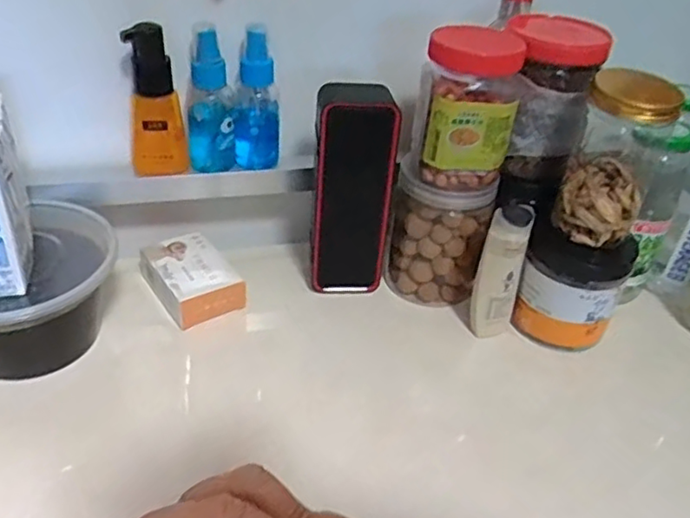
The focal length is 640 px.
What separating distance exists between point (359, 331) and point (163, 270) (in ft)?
0.562

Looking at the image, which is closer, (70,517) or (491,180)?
(70,517)

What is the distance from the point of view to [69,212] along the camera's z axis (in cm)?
50.3

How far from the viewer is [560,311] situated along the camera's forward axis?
0.521 metres

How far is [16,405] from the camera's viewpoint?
0.454m

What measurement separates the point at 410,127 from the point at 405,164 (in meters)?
0.040

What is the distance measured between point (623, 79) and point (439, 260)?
196mm

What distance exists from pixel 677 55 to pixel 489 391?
0.450 meters

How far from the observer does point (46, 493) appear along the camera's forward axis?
0.392 meters

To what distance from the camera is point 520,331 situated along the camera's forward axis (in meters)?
0.550

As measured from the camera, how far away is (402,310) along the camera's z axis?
0.558 m

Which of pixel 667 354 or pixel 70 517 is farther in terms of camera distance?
pixel 667 354

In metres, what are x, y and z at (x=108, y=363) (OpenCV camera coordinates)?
(-0.185, 0.081, 0.502)

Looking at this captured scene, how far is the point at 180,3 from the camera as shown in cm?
49.1

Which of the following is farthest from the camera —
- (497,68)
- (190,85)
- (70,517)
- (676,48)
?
(676,48)

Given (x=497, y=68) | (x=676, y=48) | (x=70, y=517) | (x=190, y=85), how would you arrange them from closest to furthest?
(x=70, y=517) → (x=497, y=68) → (x=190, y=85) → (x=676, y=48)

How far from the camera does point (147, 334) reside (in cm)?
52.2

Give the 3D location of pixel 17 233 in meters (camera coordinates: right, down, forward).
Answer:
(-0.211, -0.016, 0.413)

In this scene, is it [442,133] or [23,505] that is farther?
[442,133]

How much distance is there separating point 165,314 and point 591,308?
34.5 centimetres

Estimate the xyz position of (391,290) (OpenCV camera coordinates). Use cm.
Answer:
(4.2, 2.9, 58.8)

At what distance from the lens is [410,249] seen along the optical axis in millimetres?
549

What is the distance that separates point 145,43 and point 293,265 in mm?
226
